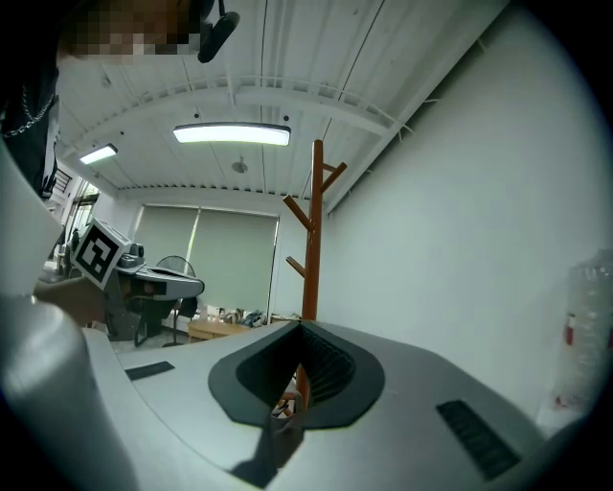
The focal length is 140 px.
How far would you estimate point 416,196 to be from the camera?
99.4cm

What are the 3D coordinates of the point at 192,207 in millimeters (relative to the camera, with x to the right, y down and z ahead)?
(-2237, -789, 2416)

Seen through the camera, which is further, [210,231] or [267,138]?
[210,231]

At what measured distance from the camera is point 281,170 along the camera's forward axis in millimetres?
2012

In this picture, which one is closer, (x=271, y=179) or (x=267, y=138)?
(x=267, y=138)

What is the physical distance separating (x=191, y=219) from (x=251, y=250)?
1431 mm

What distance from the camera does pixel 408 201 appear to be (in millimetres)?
1077

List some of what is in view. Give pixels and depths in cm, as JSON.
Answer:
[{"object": "rack", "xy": [311, 241], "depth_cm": 32.8}]

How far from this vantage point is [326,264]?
8.526 ft

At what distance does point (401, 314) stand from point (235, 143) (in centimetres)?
252.8

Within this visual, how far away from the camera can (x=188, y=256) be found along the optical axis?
2.296m

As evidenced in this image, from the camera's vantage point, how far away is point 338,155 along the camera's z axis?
65.83 inches

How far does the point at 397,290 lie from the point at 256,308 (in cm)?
221.9

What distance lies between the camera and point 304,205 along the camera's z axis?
8.969 feet

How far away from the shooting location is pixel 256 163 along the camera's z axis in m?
1.855

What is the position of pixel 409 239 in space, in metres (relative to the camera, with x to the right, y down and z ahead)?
(0.856, -0.065, 1.044)

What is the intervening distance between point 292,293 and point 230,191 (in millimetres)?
2214

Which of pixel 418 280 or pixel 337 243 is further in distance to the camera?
pixel 337 243
